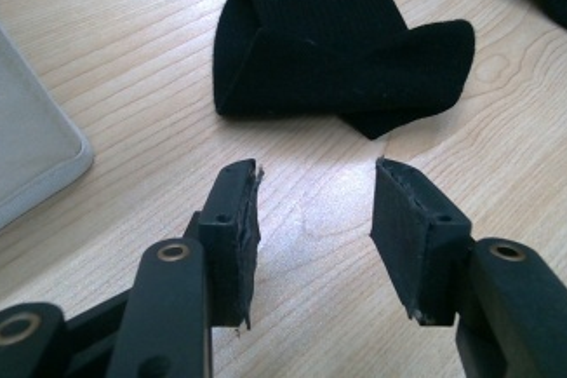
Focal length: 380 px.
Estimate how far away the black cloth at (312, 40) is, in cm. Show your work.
Physical size ≈ 11.9 cm
Edges: (217, 25), (470, 66)
Size in pixels = √((470 − 217)² + (66 − 25)²) = 256 px
Depth = focal length × physical size / size in pixels = 380 × 11.9 / 256 = 17.7 cm
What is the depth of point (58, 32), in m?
0.184
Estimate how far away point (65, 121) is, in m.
0.130
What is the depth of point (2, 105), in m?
0.105
